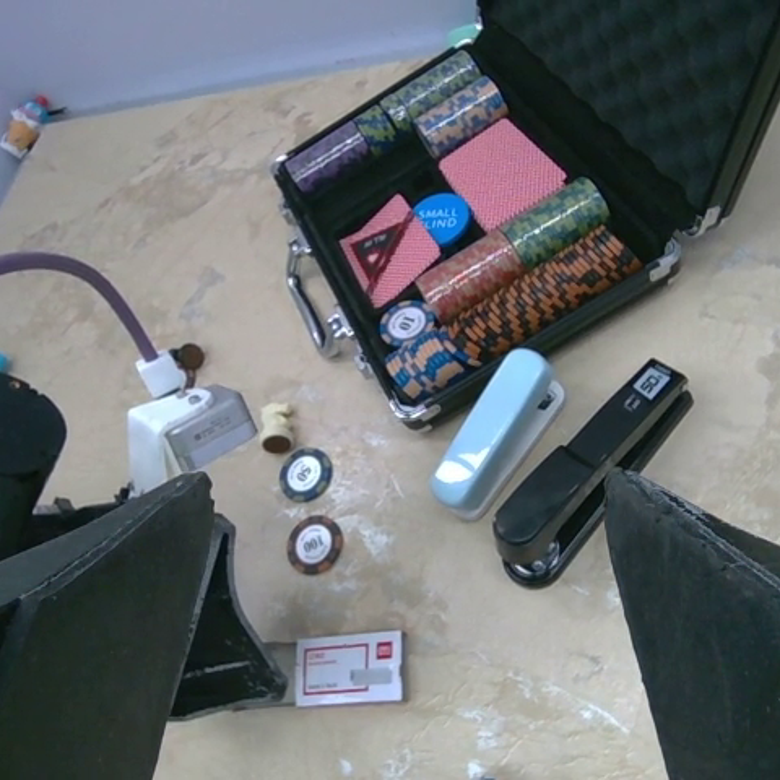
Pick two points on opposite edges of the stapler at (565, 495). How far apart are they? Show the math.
Actual span: about 14.8 cm
Edges: (507, 571), (666, 366)
Span in the image = sqrt((666 - 507)^2 + (571 - 366)^2) = 259 px
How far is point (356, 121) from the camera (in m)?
0.583
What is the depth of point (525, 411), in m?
0.414
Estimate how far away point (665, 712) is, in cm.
11.2
